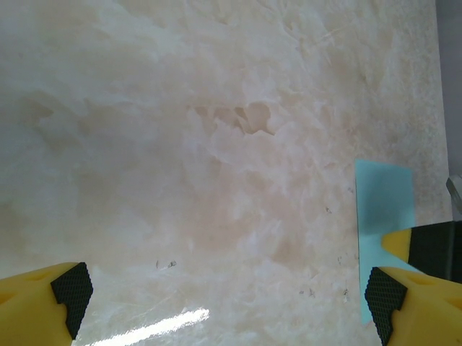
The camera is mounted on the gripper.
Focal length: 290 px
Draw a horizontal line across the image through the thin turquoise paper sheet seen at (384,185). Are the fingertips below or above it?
In the image, the fingertips are below the thin turquoise paper sheet seen at (384,185).
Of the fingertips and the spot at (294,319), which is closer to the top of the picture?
The fingertips are closer to the top edge than the spot at (294,319).
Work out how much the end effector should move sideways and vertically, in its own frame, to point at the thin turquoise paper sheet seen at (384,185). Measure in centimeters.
Go 21.2 cm to the right and 10.9 cm down.
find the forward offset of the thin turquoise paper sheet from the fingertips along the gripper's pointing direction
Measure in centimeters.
27.1 cm along the approach axis.
